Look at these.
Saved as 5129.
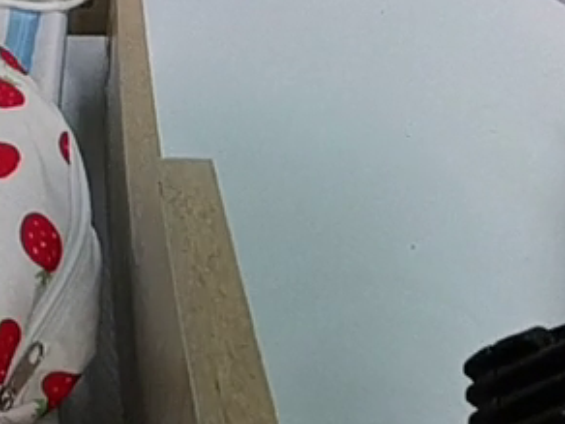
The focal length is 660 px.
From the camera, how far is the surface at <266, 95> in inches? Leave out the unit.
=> 17.1
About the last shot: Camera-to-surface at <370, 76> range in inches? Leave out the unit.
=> 18.6
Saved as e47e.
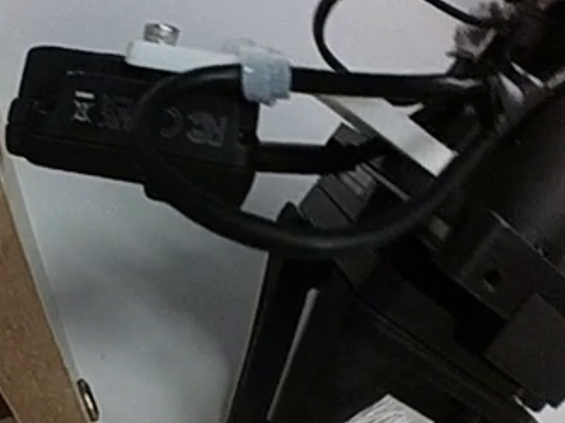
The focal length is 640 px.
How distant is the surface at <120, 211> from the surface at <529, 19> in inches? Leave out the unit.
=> 7.2
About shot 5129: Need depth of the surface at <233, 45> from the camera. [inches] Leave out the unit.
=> 18.9
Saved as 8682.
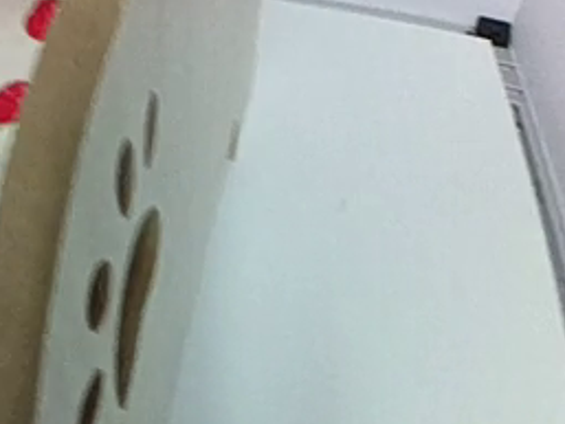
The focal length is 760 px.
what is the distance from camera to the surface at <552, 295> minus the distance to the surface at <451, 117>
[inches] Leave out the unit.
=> -3.1
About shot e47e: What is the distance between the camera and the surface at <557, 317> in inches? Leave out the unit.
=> 4.3
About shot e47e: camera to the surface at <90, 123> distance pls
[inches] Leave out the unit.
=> 4.6
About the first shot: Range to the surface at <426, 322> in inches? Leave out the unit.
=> 12.1
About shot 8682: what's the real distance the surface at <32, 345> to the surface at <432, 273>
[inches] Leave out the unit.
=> 13.7
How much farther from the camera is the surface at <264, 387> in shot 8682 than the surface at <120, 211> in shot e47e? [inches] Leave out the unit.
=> 4.3
